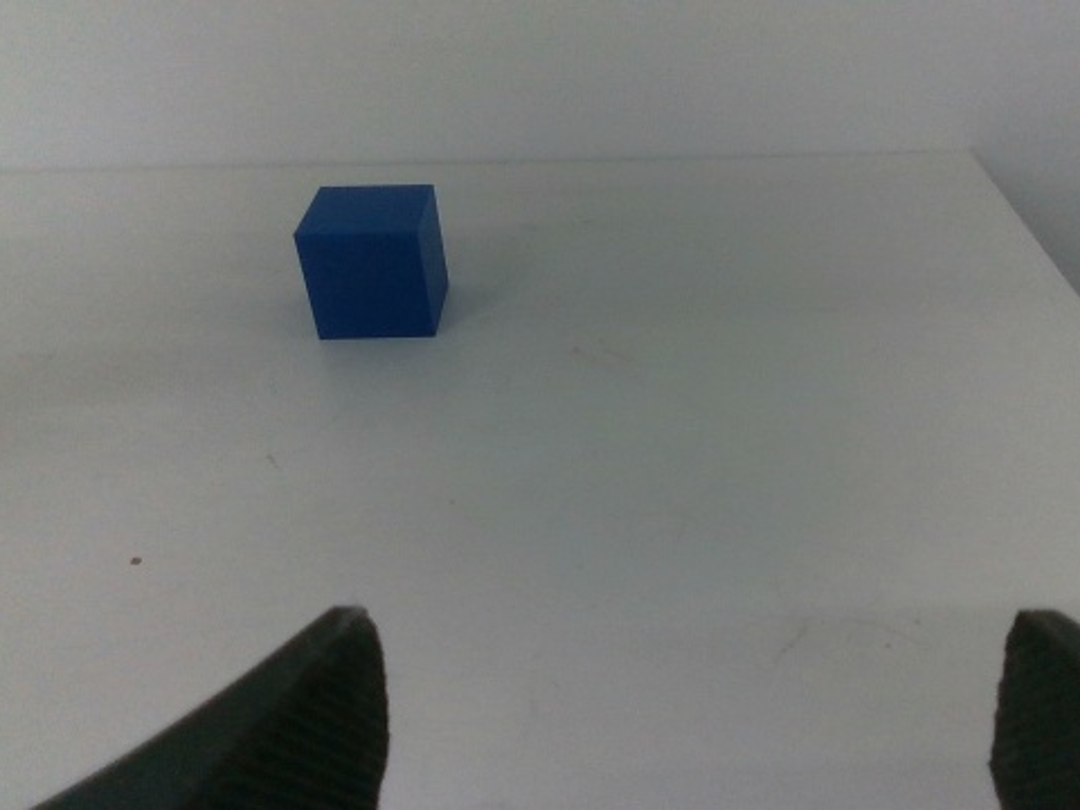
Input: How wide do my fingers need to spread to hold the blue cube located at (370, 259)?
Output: 6.3 cm.
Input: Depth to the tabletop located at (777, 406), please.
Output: 41.4 cm.
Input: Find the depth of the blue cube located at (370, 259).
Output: 43.3 cm.
